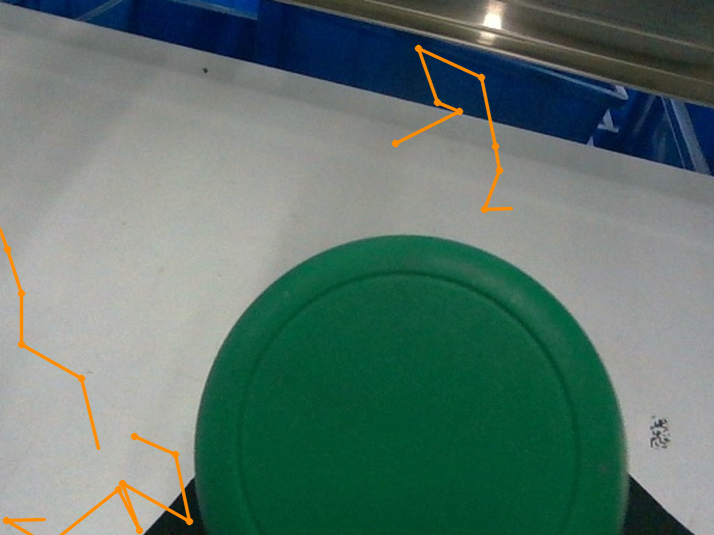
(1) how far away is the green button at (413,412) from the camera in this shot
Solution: About 6.3 cm from the camera.
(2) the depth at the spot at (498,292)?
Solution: Roughly 6.6 cm from the viewpoint.
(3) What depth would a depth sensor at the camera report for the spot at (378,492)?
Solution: Somewhere near 6.1 cm.
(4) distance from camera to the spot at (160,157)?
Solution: Depth: 38.3 cm.
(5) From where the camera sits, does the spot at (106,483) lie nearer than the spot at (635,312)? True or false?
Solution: True.
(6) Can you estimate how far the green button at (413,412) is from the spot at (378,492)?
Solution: About 0.9 cm, straight-line.
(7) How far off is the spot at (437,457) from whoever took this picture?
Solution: The spot at (437,457) sits about 6.2 cm away.
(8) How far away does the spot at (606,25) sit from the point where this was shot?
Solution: Approximately 34.8 cm.
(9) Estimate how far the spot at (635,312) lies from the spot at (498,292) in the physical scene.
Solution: I get 33.3 cm.
